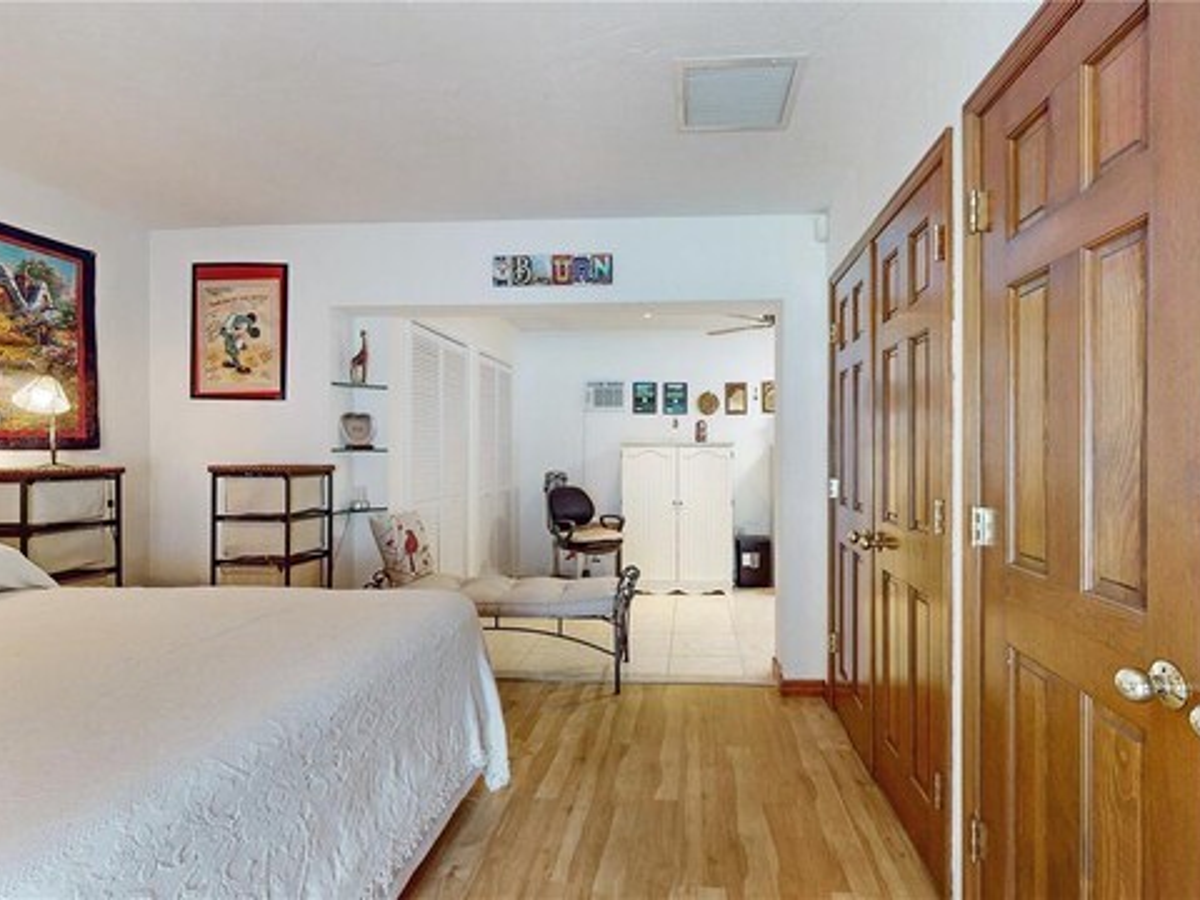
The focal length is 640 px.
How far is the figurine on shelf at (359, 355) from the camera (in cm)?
370.5
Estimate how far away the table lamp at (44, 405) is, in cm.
275.0
